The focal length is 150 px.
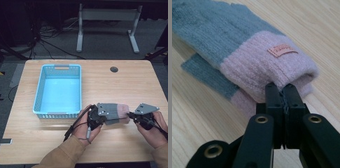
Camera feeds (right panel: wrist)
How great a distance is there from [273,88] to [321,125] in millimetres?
38

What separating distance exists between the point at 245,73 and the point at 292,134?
0.06m

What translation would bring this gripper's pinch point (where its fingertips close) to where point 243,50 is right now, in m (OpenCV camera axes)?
(-0.027, -0.036, 0.024)

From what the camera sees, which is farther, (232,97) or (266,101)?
(232,97)

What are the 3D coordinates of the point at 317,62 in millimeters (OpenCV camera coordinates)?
(86, -31, 205)

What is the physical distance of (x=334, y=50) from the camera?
22.0 cm

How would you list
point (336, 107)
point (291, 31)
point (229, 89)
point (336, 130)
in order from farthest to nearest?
1. point (291, 31)
2. point (336, 107)
3. point (229, 89)
4. point (336, 130)

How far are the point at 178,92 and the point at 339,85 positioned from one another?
0.19 metres

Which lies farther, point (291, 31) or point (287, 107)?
point (291, 31)

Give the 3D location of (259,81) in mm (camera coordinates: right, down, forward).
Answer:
(3, -2, 112)

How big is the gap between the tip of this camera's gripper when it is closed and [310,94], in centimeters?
8.4

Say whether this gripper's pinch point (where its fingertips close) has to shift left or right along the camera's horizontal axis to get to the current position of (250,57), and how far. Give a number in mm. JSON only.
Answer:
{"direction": "left", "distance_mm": 21}

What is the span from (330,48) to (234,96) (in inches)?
6.41

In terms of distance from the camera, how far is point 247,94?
14.8cm

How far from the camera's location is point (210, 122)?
0.486 ft

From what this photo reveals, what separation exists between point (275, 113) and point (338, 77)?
16.3 centimetres

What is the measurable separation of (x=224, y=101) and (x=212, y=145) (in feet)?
0.33

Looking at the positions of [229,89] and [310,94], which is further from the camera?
[310,94]

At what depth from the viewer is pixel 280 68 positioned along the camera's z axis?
0.10m

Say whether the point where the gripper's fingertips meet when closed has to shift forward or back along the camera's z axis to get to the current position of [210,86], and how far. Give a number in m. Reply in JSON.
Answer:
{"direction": "forward", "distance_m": 0.049}

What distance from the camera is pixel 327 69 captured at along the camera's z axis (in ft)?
0.66

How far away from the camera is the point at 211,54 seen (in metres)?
0.13

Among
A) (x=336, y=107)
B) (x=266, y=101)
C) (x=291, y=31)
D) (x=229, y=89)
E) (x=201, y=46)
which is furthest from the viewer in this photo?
(x=291, y=31)

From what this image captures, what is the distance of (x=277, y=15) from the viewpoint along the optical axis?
23.3 cm

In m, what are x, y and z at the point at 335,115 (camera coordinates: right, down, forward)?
(0.094, 0.037, 0.173)

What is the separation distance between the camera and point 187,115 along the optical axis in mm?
148

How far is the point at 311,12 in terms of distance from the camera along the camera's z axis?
0.25 meters
